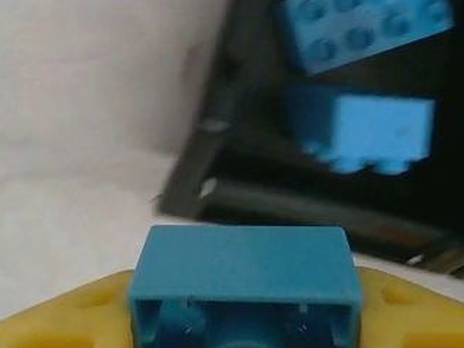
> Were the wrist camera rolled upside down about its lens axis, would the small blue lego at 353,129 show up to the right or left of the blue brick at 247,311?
left
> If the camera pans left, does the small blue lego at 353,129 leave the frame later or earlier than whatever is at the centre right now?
earlier
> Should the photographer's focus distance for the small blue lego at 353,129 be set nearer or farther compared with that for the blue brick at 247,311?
farther
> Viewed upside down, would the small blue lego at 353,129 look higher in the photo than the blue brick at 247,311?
no
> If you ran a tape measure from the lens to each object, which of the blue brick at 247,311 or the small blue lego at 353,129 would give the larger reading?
the small blue lego
